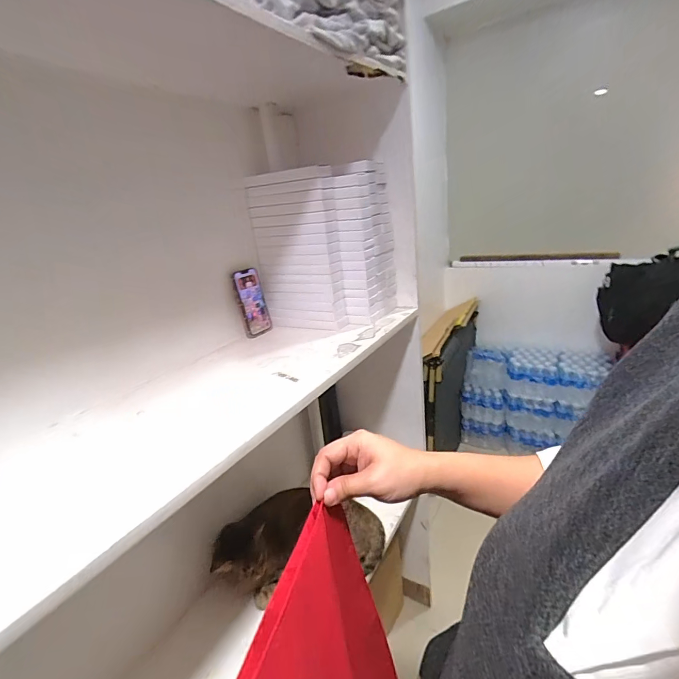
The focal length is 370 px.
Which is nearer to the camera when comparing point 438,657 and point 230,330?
point 438,657

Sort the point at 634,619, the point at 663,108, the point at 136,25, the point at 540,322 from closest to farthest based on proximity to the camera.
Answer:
the point at 634,619, the point at 136,25, the point at 663,108, the point at 540,322

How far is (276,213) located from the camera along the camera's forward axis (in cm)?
80.3

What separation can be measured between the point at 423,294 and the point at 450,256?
0.938 ft

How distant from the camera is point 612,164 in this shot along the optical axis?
1653 millimetres

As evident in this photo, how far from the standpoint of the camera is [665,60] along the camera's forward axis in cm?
132.6

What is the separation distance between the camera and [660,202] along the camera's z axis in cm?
168.4

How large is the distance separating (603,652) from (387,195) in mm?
846

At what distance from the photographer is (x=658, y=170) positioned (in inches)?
63.09

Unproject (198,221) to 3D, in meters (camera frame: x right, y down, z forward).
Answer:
(-0.317, -0.266, 0.834)

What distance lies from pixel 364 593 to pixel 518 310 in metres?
1.865

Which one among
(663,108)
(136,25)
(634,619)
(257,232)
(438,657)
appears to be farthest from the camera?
(663,108)

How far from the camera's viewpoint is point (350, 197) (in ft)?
2.500

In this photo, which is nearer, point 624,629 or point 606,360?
point 624,629

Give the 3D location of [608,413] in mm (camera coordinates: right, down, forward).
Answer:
(176, 48, 244)

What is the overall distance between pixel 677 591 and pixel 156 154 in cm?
87.0

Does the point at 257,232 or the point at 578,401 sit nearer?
the point at 257,232

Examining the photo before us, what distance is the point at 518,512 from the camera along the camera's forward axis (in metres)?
0.244

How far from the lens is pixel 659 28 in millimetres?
1240

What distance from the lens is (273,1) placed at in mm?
488

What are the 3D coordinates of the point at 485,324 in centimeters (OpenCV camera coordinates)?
(81.6, -8.2, 207.2)

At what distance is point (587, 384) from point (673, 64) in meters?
1.231

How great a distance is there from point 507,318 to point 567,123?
36.01 inches
